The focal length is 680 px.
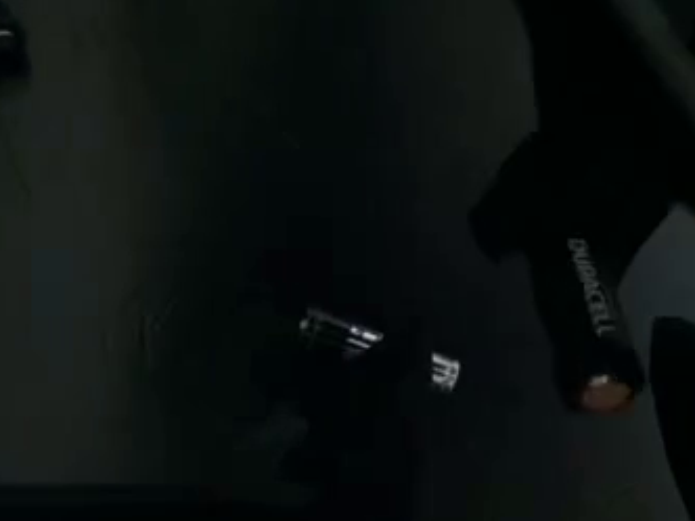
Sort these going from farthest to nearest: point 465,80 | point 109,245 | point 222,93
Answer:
point 465,80 → point 222,93 → point 109,245

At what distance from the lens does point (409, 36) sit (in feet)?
0.805

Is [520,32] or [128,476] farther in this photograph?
[520,32]

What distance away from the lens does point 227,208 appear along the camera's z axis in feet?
0.659

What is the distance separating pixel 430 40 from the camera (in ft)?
0.809

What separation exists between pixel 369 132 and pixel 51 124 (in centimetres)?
9.0

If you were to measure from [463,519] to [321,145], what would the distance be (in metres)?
0.117

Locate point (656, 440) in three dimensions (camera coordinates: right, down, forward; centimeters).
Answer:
(9.3, 5.5, 19.7)

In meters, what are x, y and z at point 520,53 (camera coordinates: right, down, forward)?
(0.067, -0.081, 0.254)

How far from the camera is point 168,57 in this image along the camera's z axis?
0.718ft

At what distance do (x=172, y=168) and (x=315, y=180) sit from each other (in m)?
0.040

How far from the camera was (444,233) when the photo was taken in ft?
0.698

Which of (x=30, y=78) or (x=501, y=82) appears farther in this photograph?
(x=501, y=82)

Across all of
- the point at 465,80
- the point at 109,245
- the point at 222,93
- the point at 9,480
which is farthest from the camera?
the point at 465,80

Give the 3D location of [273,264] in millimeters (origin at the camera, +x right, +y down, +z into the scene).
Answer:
(-20, 1, 196)

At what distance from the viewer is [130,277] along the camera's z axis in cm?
18.7

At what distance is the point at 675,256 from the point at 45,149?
20.2cm

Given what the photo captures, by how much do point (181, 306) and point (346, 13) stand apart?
0.400 ft

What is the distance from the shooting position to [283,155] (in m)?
0.213

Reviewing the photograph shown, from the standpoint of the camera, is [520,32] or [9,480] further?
[520,32]

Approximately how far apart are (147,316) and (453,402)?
8.3 centimetres

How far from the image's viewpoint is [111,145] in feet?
0.663

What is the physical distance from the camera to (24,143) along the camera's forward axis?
0.197m
